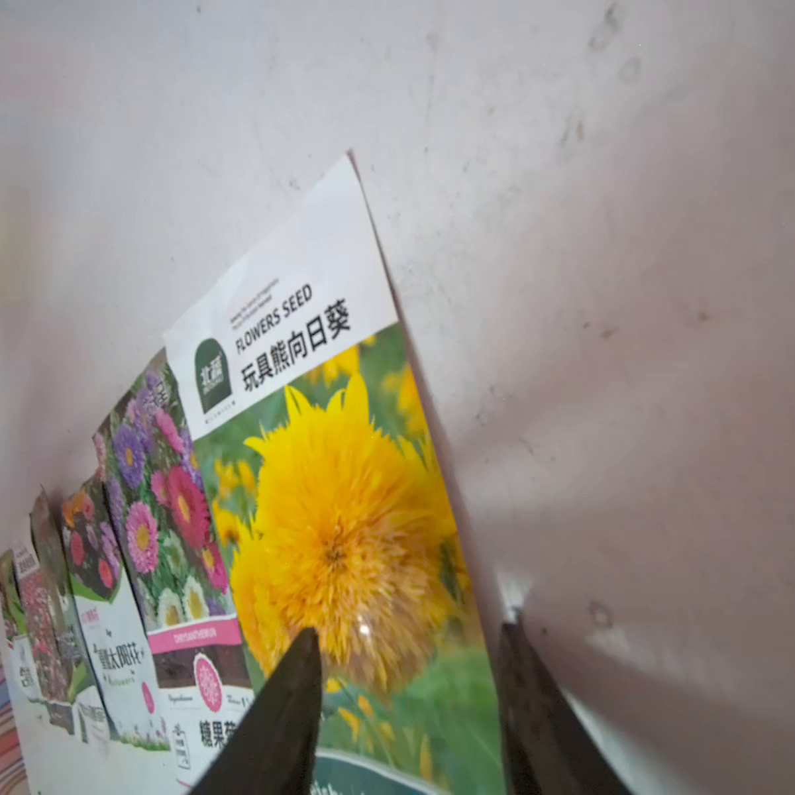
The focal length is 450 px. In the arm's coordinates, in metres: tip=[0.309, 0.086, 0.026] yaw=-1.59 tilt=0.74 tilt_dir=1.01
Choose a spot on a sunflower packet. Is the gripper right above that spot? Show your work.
Sunflower packet: at (348, 525)
Spot straight below the gripper: (454, 617)
Offset right in the picture ~ -0.034 m
Offset up in the picture ~ 0.014 m
Picture right, in the arm's axes = (cos(yaw), sin(yaw)) = (cos(-1.59), sin(-1.59)) = (-0.019, -1.000)
Picture up, in the arm's axes = (-sin(yaw), cos(yaw)) = (1.000, -0.019)
Move = offset right * picture right + offset up * picture up = -0.034 * (-0.019, -1.000) + 0.014 * (1.000, -0.019) = (0.015, 0.034) m
New position = tip + move = (0.309, 0.086) + (0.015, 0.034) = (0.324, 0.120) m
Length of the move = sqrt(0.015**2 + 0.034**2) = 0.037 m
Lined up (within 0.02 m)? 0.037 >= 0.02, so no
